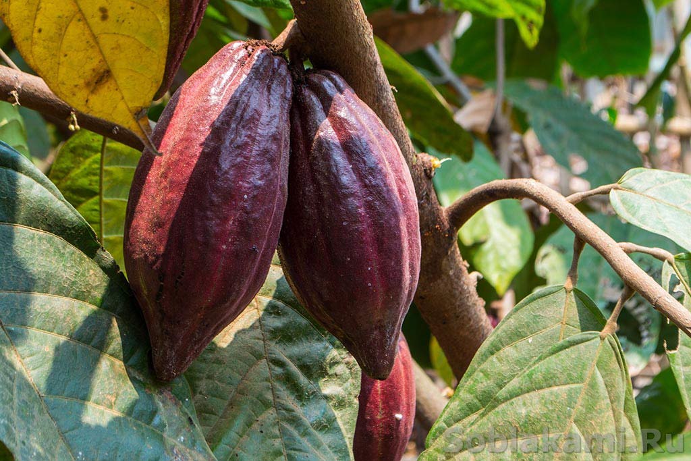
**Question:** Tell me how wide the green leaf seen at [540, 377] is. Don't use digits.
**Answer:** eight centimetres

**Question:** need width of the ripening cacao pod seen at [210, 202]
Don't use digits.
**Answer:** eight centimetres

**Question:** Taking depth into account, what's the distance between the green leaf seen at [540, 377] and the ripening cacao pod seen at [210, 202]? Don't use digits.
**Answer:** twenty-one centimetres

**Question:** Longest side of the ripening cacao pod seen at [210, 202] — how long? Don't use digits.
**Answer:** seventeen centimetres

